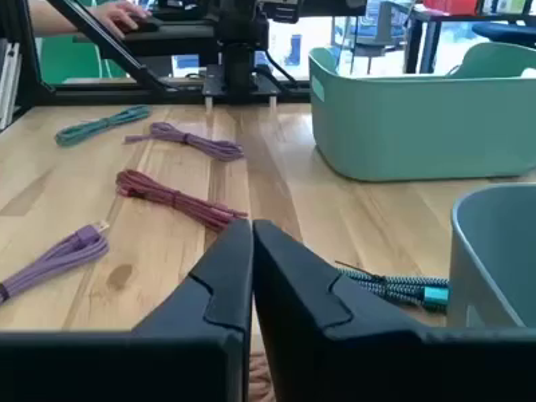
Measured left/right from the fingertips, the bin at pixel (466, 122) sits 244 mm right.
Along the gripper's pointing direction, the bin at pixel (466, 122) lies ahead of the fingertips by 327 mm.
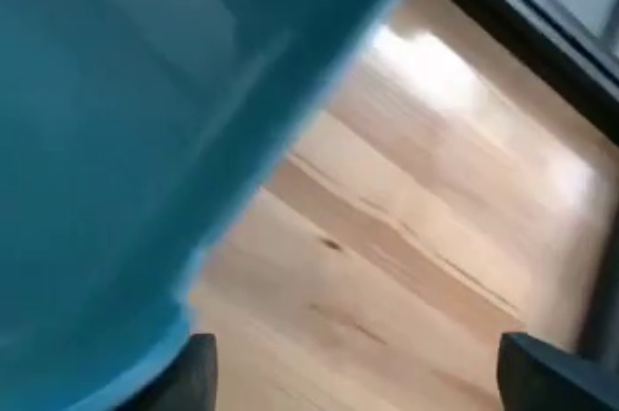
Measured left/right from the fingertips, the blue bin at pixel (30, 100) sits 97 mm left.
Along the gripper's pointing direction, the blue bin lies ahead of the fingertips by 80 mm.
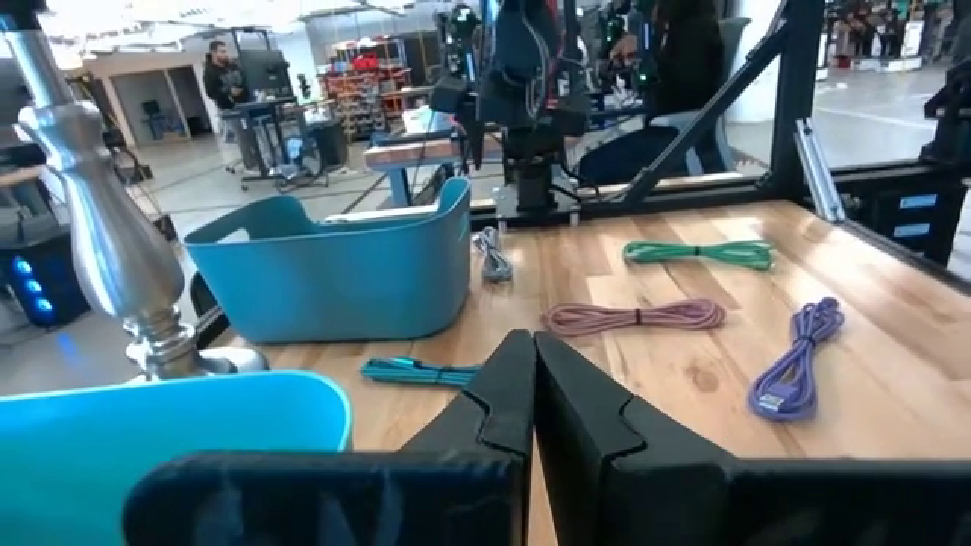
Measured left/right from the fingertips, the blue bin at pixel (85, 439) sits 207 mm left.
Along the gripper's pointing direction, the blue bin at pixel (85, 439) lies ahead of the fingertips by 99 mm.
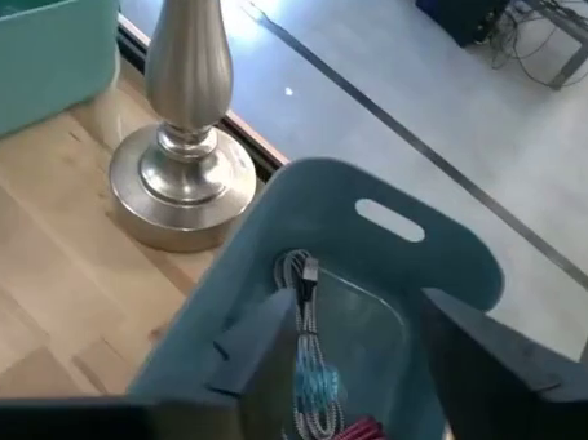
Measured left/right from the fingertips, the blue bin at pixel (378, 266) sits 36 mm right.
Along the gripper's pointing direction, the blue bin at pixel (378, 266) lies ahead of the fingertips by 247 mm.
